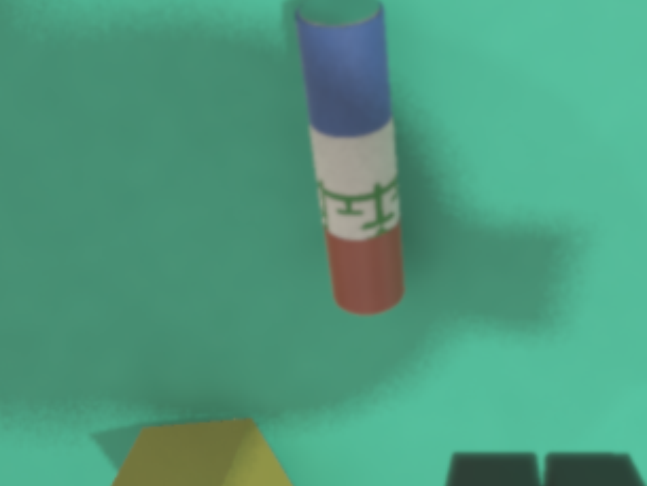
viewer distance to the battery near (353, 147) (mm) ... 113
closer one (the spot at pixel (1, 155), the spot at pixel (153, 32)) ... spot at pixel (153, 32)
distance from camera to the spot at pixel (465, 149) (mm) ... 121
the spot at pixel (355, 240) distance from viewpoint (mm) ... 122
